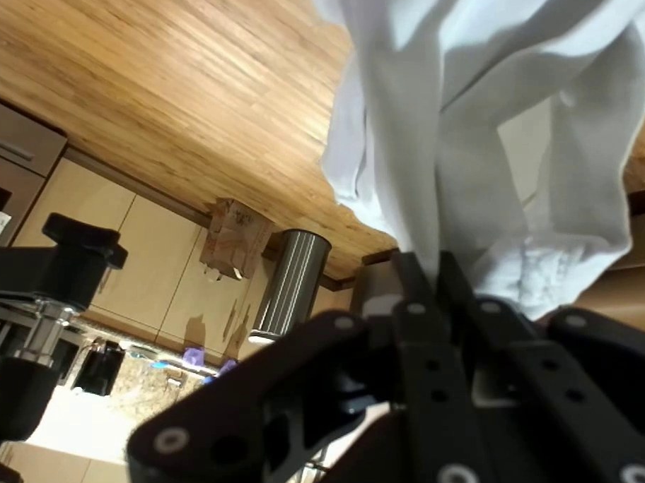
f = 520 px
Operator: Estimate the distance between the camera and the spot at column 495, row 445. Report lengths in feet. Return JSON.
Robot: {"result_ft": 0.3}
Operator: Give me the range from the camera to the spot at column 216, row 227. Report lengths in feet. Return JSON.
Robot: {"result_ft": 8.4}
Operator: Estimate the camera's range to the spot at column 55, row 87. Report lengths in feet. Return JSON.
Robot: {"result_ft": 7.0}
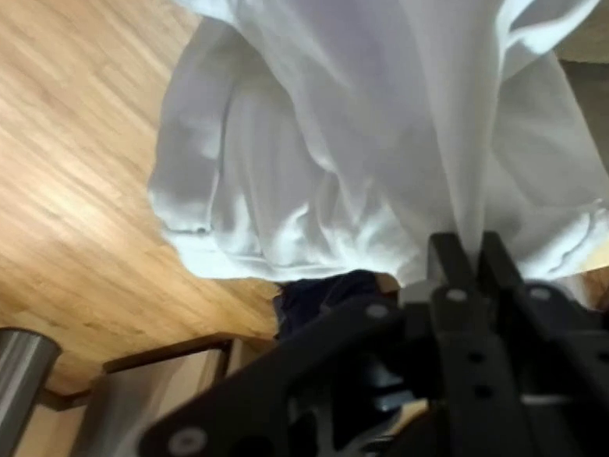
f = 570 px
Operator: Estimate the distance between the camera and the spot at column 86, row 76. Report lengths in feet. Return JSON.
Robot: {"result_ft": 5.1}
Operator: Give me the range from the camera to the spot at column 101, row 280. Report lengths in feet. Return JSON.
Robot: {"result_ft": 7.5}
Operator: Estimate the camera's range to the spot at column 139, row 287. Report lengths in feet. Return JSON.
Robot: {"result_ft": 7.7}
